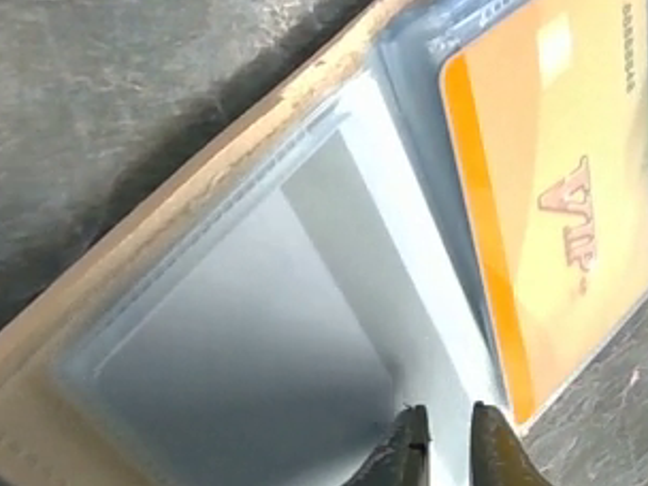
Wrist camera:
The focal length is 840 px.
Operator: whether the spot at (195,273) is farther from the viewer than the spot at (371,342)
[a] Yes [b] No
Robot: [b]
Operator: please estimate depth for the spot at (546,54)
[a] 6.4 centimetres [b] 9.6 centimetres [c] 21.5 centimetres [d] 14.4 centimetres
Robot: [d]
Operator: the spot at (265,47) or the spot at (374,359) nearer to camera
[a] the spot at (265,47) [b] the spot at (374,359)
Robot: [a]
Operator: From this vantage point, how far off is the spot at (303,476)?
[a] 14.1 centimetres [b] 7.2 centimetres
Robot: [a]
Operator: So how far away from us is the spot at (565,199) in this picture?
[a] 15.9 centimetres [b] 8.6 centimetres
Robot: [a]
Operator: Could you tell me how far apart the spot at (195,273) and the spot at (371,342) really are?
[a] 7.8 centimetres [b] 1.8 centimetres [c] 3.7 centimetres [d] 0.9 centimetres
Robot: [c]
